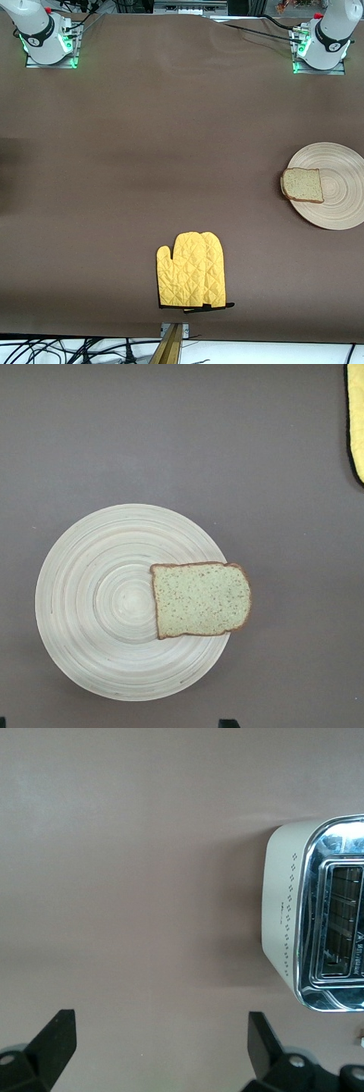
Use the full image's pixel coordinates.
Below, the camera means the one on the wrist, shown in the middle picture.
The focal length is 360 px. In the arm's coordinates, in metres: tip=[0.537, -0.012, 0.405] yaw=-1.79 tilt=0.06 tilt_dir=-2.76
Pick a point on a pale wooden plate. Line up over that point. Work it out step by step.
Pale wooden plate: pixel (91, 609)
Where the gripper would land: (121, 595)
Error right in the picture ~ -0.047 m
Error up in the picture ~ -0.019 m
Picture right, in the arm's axes = (cos(yaw), sin(yaw)) = (cos(-1.79), sin(-1.79)) = (-0.217, -0.976)
Picture up, in the arm's axes = (-sin(yaw), cos(yaw)) = (0.976, -0.217)
Move = error right * picture right + error up * picture up = -0.047 * (-0.217, -0.976) + (-0.019) * (0.976, -0.217) = (-0.008, 0.050) m
Goal = tip + move = (0.537, -0.012) + (-0.008, 0.050) = (0.529, 0.038) m
Distance to move = sqrt((-0.008)**2 + 0.050**2) = 0.051 m
Lined up already (within 0.02 m)? 0.051 >= 0.02, so no
